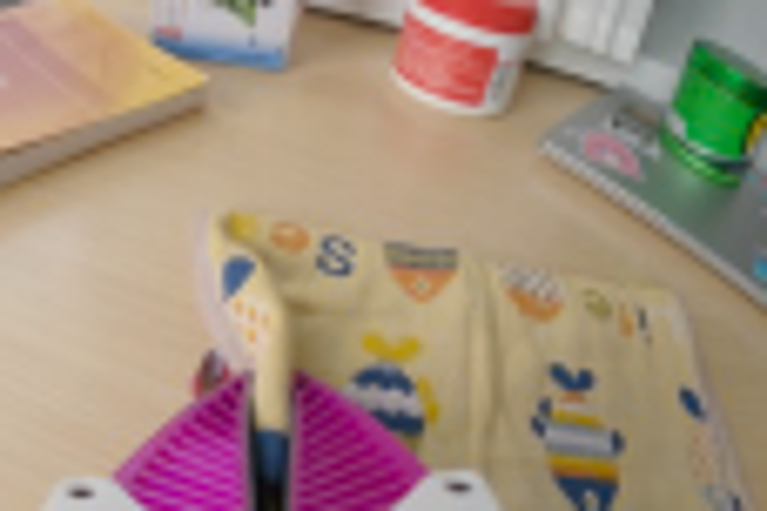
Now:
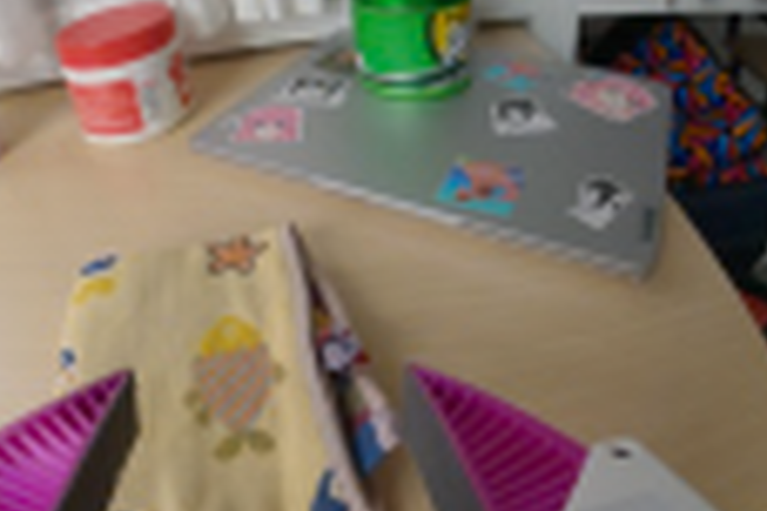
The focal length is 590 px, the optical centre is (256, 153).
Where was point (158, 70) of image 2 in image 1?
[516, 54]
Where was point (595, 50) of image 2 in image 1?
hidden
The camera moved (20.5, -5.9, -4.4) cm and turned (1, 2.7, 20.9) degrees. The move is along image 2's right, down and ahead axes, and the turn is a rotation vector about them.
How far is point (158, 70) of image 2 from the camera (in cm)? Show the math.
Same point in image 1: (516, 54)
Lens distortion: too large to triangulate
Depth: about 43.9 cm
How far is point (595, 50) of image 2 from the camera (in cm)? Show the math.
Same point in image 1: hidden, so can't triangulate
Depth: about 83.9 cm
